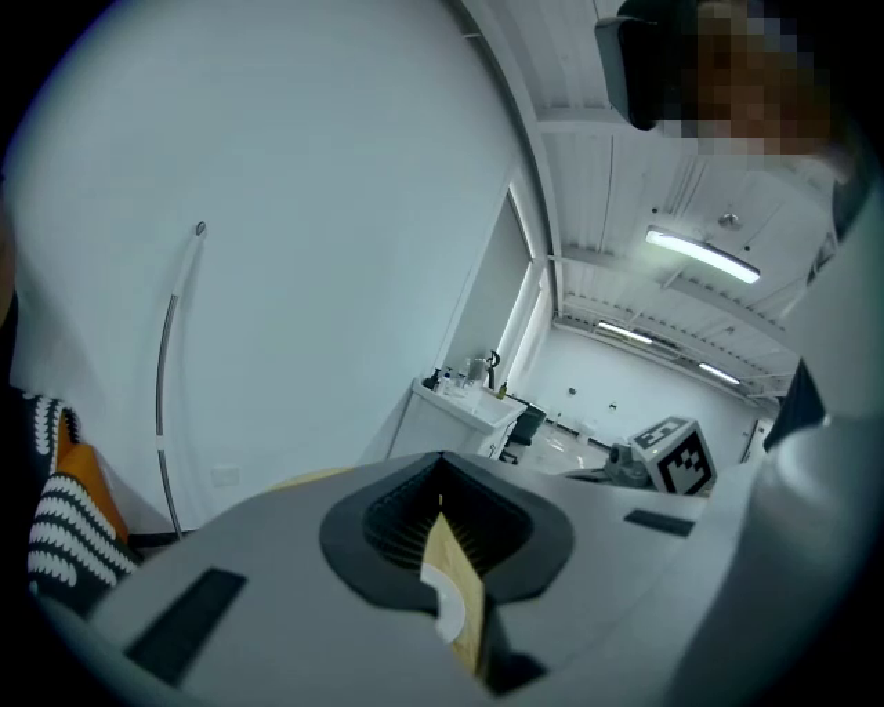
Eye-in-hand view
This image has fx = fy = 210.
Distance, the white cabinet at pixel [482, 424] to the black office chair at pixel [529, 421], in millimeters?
1255
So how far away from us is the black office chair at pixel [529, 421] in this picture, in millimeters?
1909
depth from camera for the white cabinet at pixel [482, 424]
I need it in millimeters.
913
